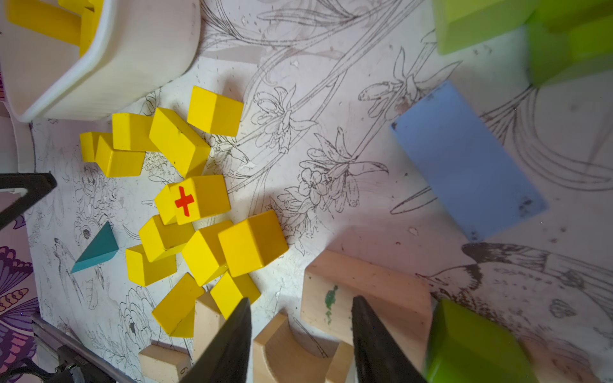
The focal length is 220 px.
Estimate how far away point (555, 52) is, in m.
0.073
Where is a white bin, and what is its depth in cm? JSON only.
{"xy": [141, 52], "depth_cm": 14.6}
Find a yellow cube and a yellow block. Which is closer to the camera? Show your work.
Yellow cube: pixel (254, 244), depth ≈ 13.0 cm
Yellow block: pixel (173, 136), depth ≈ 18.0 cm
Comparison: 13.0 < 18.0
Closer: yellow cube
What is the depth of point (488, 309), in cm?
10.3
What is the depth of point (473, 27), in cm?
8.4
